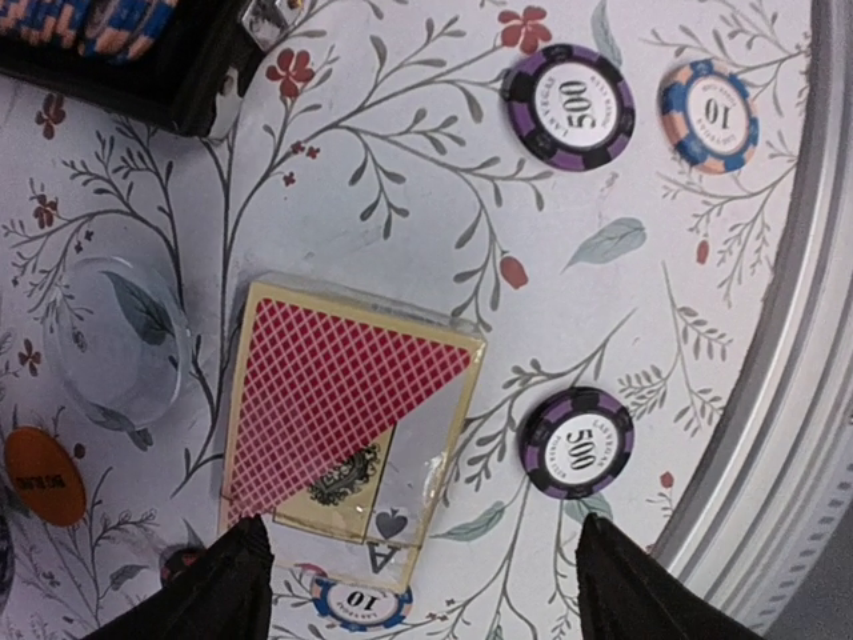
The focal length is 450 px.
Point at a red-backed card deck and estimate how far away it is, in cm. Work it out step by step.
Position in the image: (353, 383)
Opposite edges: (231, 405), (444, 461)
Span in the image = √((444 − 231)² + (461 − 405)²) = 220 px
True span ≈ 6.2 cm
Distance from the camera = focal length × true span ÷ span in the image = 450 × 6.2 ÷ 220 = 12.7 cm
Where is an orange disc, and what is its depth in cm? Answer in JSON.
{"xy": [43, 472], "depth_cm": 13.8}
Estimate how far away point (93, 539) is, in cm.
14.8
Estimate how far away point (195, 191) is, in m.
0.126
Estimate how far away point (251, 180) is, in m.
0.126
